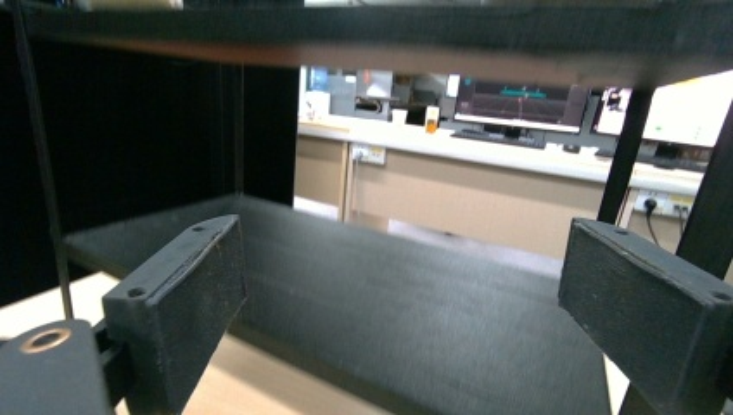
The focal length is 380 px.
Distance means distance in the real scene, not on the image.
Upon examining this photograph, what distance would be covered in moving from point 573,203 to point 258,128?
1.137 meters

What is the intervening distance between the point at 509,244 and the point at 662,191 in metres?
0.519

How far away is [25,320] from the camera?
402mm

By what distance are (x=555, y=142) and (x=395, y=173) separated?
0.684 metres

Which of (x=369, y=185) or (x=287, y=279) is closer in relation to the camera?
(x=287, y=279)

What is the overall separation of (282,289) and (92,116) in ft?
3.576

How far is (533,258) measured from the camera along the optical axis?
1513 mm

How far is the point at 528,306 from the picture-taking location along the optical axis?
236 mm

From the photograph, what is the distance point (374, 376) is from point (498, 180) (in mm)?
1354

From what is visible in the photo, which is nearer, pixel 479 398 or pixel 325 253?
pixel 479 398

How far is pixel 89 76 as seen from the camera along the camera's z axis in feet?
3.285

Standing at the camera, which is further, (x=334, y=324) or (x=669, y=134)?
(x=669, y=134)

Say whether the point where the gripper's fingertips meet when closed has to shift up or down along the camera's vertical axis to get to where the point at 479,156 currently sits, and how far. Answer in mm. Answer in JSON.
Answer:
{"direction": "up", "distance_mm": 197}

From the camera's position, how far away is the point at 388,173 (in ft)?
5.312

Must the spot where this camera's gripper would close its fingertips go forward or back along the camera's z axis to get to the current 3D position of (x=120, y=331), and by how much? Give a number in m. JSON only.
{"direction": "back", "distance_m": 0.051}

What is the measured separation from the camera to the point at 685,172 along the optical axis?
130.8cm

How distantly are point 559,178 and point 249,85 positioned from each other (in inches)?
43.96

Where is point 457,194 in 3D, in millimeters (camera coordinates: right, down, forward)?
(362, -51, 1499)

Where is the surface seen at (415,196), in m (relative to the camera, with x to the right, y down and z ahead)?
(0.208, -0.047, 1.585)

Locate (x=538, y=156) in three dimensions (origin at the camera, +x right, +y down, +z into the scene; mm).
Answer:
(638, -189, 1388)

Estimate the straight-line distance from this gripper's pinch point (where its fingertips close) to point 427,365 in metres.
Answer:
0.092

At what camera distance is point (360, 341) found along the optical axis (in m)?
0.185

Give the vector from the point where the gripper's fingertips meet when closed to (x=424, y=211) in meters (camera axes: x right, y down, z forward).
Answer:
(0.235, 0.012, 1.471)

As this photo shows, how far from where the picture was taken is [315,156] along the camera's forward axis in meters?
1.759

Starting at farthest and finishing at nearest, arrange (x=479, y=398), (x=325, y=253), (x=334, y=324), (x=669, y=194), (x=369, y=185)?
1. (x=369, y=185)
2. (x=669, y=194)
3. (x=325, y=253)
4. (x=334, y=324)
5. (x=479, y=398)

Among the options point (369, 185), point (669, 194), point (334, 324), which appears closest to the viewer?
point (334, 324)

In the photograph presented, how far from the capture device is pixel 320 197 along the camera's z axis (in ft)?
5.923
